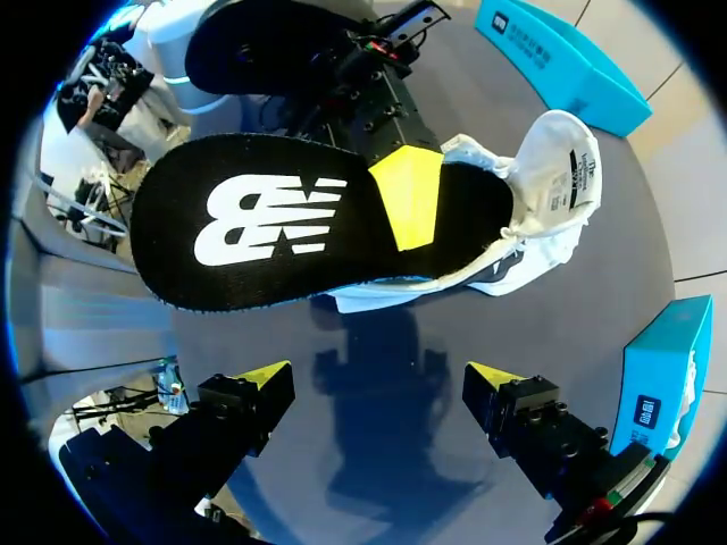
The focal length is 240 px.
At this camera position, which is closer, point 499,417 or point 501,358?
point 499,417

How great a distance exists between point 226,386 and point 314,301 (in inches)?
6.62

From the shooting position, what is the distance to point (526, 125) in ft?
0.83

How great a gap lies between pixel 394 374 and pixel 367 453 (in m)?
0.10

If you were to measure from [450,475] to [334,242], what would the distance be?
0.29 metres

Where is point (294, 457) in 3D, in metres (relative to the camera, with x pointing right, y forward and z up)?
(-0.099, 0.210, -0.208)

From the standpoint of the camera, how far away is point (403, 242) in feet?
0.30

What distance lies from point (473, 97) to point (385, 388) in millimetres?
407

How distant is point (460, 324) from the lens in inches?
8.88

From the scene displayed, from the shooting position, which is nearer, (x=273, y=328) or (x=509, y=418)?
(x=509, y=418)

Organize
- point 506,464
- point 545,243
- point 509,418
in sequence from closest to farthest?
point 509,418 → point 545,243 → point 506,464

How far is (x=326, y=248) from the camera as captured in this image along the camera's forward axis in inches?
3.00

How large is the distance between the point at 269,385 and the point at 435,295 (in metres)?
0.18

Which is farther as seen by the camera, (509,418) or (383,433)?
(383,433)

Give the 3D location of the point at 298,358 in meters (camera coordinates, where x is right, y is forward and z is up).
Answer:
(-0.083, 0.225, -0.080)

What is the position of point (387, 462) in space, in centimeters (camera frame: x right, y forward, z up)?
(0.9, 20.9, -20.4)

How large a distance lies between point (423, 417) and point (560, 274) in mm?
229

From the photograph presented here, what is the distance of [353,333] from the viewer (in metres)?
0.23

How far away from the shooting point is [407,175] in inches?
3.12

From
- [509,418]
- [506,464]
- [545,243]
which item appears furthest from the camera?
[506,464]

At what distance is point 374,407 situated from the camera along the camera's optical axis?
0.22 meters

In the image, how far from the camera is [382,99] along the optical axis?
0.08m

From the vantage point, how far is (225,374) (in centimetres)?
22.3
